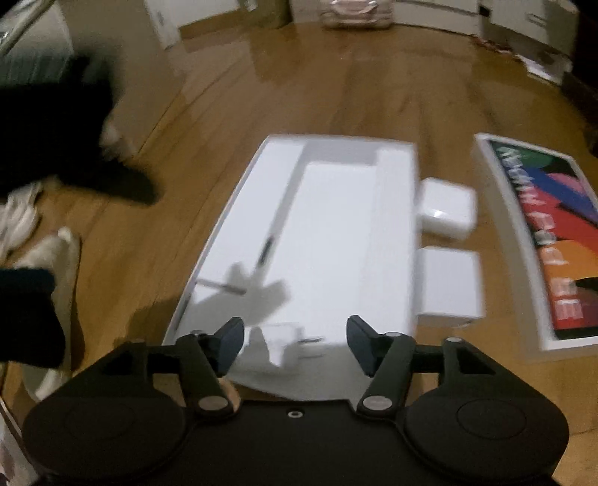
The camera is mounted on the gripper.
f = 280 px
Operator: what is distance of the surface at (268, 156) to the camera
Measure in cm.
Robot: 30.2 cm
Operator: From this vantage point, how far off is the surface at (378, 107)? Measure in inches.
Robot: 14.9 in
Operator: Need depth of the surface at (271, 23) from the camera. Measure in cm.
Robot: 83.5 cm
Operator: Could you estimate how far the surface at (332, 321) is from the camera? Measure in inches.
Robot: 8.0 in
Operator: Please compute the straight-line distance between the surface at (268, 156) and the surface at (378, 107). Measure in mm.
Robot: 219 mm
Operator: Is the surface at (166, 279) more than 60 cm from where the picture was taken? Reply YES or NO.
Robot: NO
